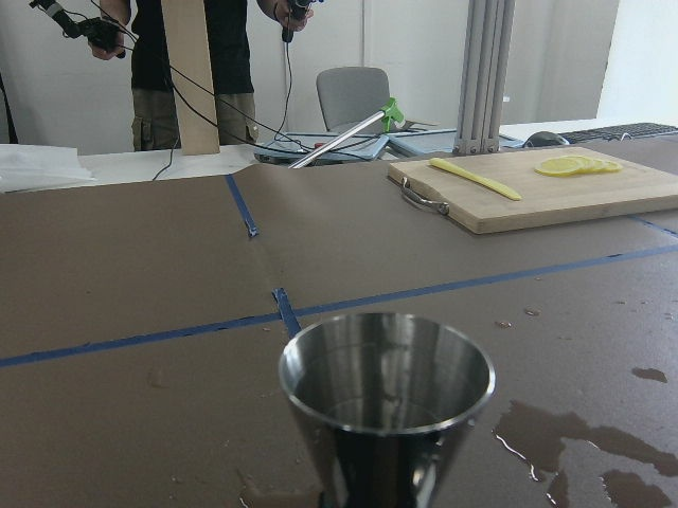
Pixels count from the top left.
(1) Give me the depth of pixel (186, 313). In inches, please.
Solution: Approximately 14.4 inches.
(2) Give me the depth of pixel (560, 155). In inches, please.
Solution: Approximately 28.5 inches.
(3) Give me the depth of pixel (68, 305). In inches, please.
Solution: Approximately 14.9 inches.
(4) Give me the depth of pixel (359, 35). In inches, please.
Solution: Approximately 98.7 inches.
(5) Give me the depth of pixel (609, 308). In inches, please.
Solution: Approximately 14.4 inches.
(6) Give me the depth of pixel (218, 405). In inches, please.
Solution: Approximately 10.9 inches.
